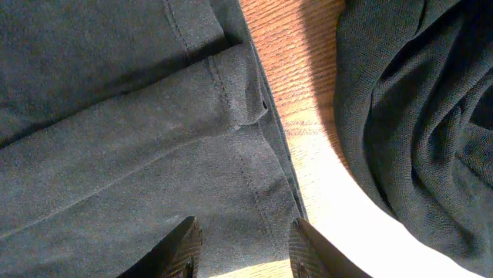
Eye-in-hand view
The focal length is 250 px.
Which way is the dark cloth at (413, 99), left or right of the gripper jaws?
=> right
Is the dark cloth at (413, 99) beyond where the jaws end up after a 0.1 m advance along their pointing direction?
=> no
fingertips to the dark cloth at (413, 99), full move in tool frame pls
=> right 0.085 m, then up 0.037 m, then forward 0.050 m
